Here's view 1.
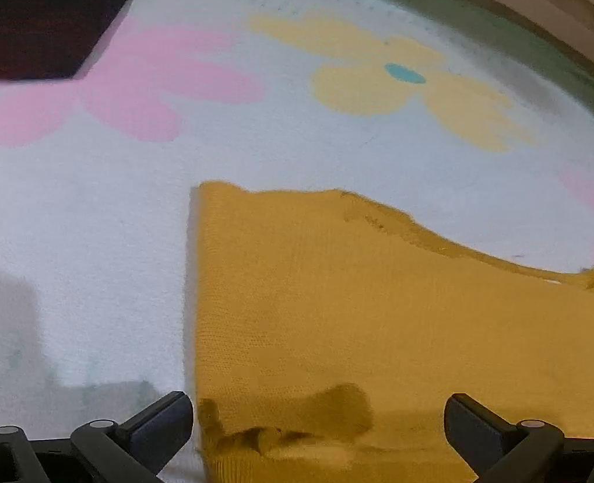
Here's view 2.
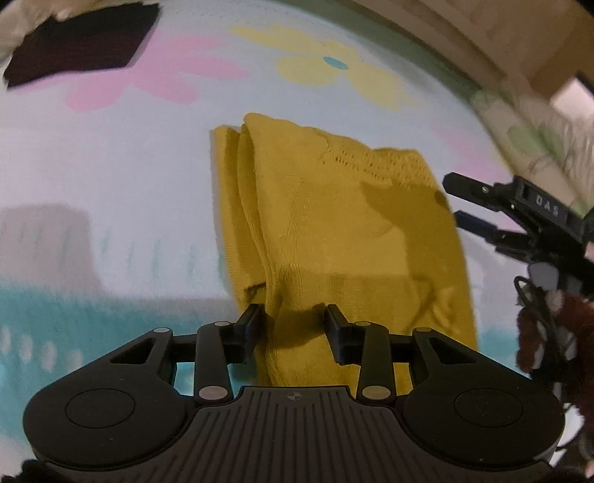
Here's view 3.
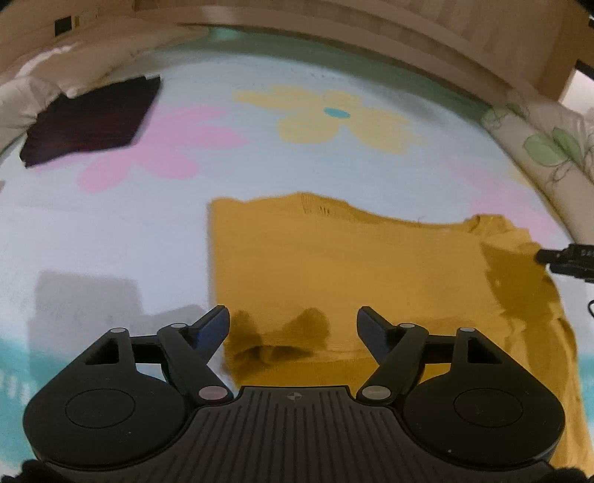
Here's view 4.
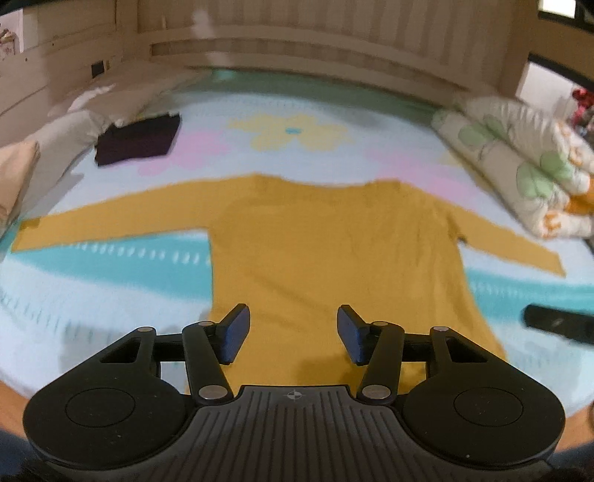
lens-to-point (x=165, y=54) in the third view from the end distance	0.243 m
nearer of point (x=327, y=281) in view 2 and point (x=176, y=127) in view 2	point (x=327, y=281) in view 2
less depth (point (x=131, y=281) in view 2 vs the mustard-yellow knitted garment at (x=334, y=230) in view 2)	point (x=131, y=281) in view 2
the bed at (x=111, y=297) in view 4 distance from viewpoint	0.288 m
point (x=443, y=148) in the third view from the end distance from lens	0.381 m
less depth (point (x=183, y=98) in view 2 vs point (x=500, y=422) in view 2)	point (x=500, y=422) in view 2
